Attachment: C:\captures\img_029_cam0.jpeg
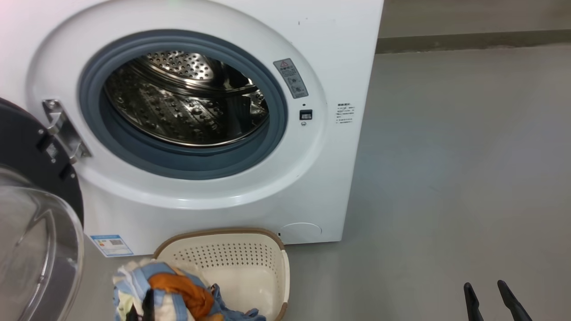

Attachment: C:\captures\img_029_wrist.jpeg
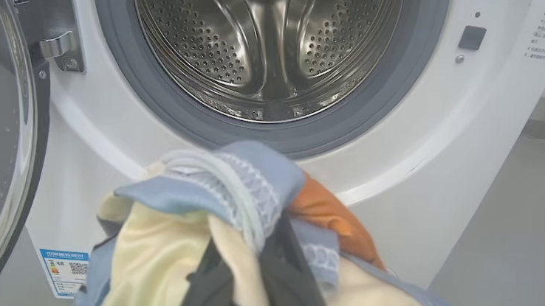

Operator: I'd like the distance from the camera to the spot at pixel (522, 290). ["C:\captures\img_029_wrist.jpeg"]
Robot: Roughly 68.1 cm.
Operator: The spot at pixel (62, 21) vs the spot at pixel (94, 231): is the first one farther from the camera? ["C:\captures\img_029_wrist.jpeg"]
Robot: No.
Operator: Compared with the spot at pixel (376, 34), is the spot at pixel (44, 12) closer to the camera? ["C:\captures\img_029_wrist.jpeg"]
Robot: Yes.
